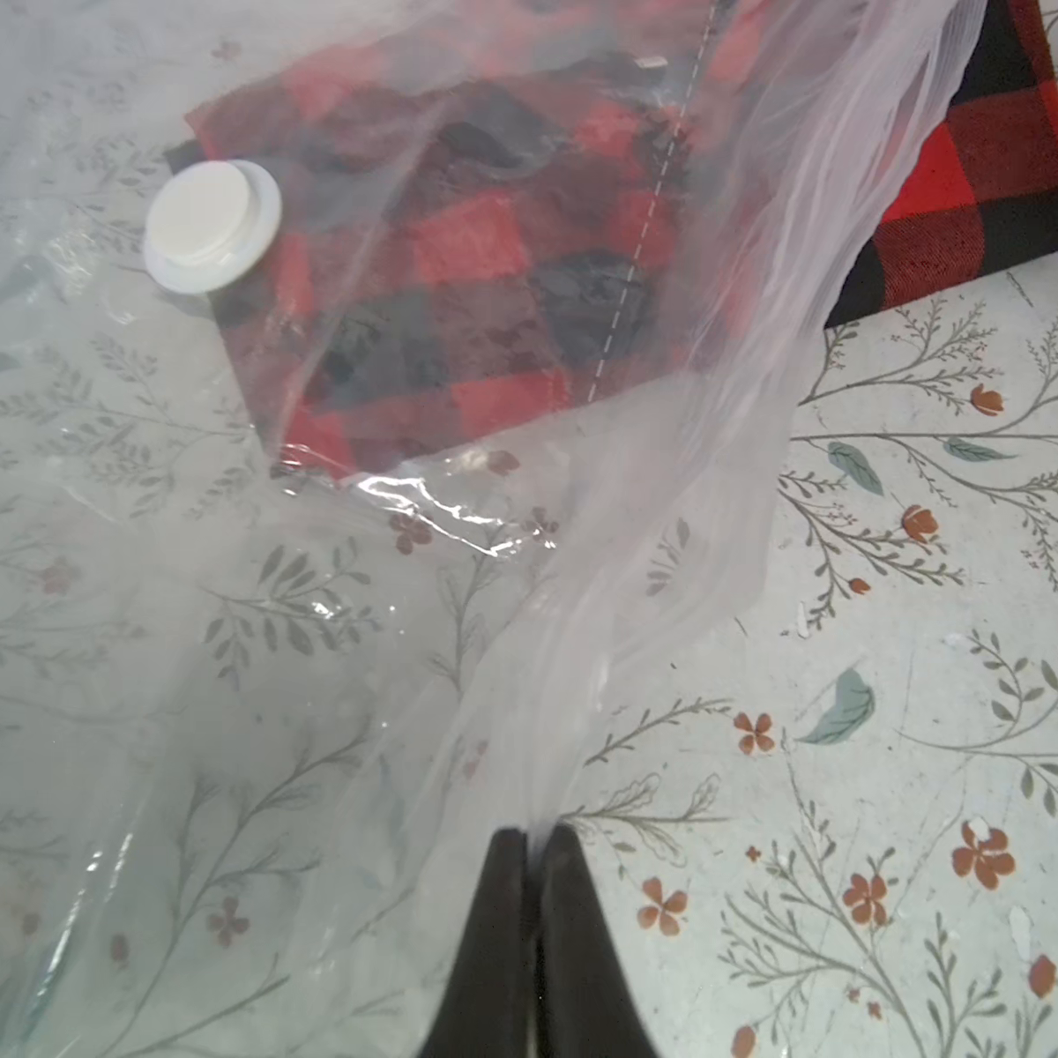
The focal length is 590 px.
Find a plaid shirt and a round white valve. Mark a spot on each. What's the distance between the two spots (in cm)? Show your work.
Plaid shirt: at (444, 302), depth ≈ 22.2 cm
Round white valve: at (215, 214), depth ≈ 22.6 cm
Offset across the image ≈ 9.4 cm
Depth offset = 22.6 - 22.2 = 0.4 cm
Total distance = √(offset across the image² + depth offset²) = √(9.4² + 0.4²) = 9.4 cm
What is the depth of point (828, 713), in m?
0.177
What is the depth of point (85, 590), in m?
0.208
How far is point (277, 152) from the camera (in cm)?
25.7
